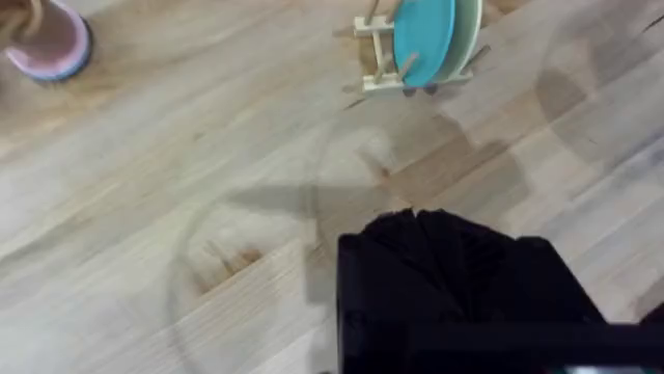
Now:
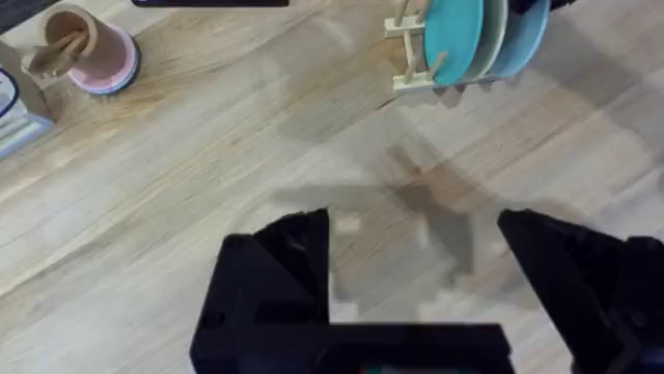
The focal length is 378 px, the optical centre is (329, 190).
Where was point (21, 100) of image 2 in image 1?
out of view
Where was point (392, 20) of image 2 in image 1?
[362, 19]
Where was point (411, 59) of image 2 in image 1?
[380, 60]
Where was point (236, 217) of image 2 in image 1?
[195, 217]
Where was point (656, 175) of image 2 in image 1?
[608, 181]
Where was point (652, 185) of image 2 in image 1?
[604, 191]
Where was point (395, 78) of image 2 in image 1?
[365, 78]
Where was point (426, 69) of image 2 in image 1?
[396, 70]
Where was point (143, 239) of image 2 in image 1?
[93, 239]
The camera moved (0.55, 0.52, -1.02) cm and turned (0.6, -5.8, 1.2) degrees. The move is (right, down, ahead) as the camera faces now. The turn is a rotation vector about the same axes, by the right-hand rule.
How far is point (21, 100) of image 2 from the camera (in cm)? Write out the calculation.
Same point in image 1: out of view, so can't triangulate
Estimated depth ≈ 39.6 cm
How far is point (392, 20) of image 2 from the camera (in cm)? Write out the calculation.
Same point in image 1: (362, 19)
Lens distortion: small
Without the rotation = (362, 19) rotated by (-0.6, 5.8, -1.2) degrees = (397, 20)
Shift in x = 397 - 392 = 5 px, too small to triangulate
Estimated depth ≈ 42.7 cm
